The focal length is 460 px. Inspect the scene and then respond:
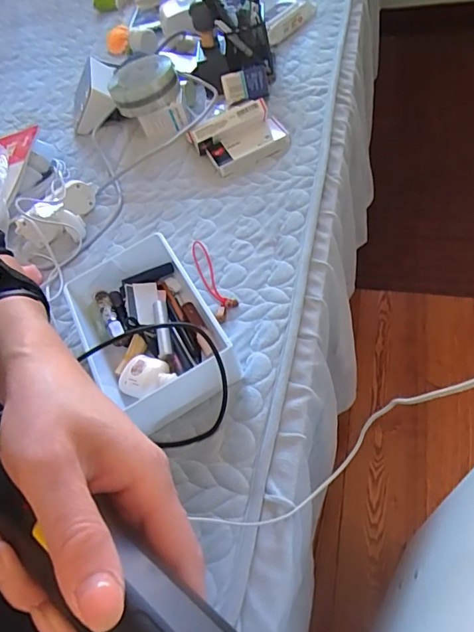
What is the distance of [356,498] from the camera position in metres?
0.839

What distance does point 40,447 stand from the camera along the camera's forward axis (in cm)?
17.6

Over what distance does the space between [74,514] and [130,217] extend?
635mm

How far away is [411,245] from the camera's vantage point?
1.142m

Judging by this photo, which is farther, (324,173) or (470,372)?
(470,372)

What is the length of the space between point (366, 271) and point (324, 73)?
47.0 cm

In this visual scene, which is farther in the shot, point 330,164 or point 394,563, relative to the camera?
point 394,563

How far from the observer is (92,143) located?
2.804 feet

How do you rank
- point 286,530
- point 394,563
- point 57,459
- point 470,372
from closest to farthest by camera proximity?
point 57,459 → point 286,530 → point 394,563 → point 470,372

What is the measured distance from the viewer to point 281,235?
632 mm

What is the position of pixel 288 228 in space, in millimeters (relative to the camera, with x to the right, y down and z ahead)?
(70, -120, 632)

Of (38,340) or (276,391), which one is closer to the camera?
(38,340)

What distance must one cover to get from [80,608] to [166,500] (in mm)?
48

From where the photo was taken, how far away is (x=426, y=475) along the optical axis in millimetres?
857

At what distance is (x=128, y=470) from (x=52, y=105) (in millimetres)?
1028

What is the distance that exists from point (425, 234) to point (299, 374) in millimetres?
800

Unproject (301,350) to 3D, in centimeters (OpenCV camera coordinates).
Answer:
(7.4, 4.0, 53.1)

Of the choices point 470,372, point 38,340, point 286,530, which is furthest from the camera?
point 470,372

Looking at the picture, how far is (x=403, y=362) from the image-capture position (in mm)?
974

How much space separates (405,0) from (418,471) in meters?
1.695

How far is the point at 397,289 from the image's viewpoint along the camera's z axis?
1099 mm

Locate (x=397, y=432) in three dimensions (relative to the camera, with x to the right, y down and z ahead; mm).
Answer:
(308, 224, 890)

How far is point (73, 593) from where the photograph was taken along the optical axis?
15.5 centimetres
